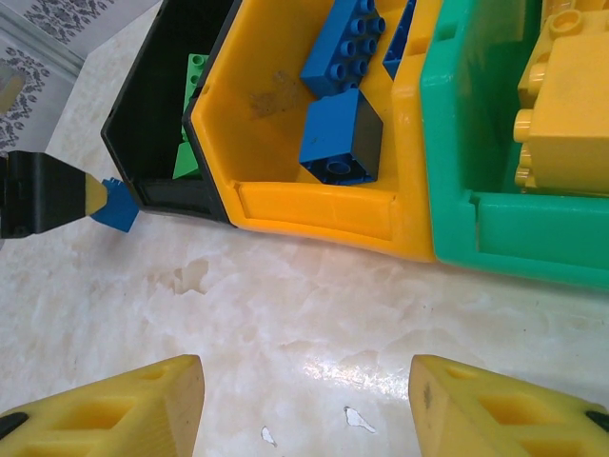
Tell me the distance from the camera to the green bin at (456, 224). Use inches. No need to be exact. Say it as you would aloud.
five inches
Let me check the distance from pixel (379, 443) to the orange-yellow bin at (314, 212). Use inches. No need to be exact. Say it as you would aloud.
four inches
Is the orange-yellow bin at (314, 212) farther from the camera than pixel (243, 301), or is it the other way around?
pixel (243, 301)
How far are the green bin at (456, 224) and pixel (117, 223) from each other? Use inches. No need to be exact. Say it as you would aloud.
thirteen inches
How far into the scene is pixel (29, 378), counting from the camera? Use inches. No need to be exact. Say it as you would aloud.
fifteen inches
Which is closer to where the photo was taken from, pixel (599, 234) or pixel (379, 443)?
pixel (599, 234)
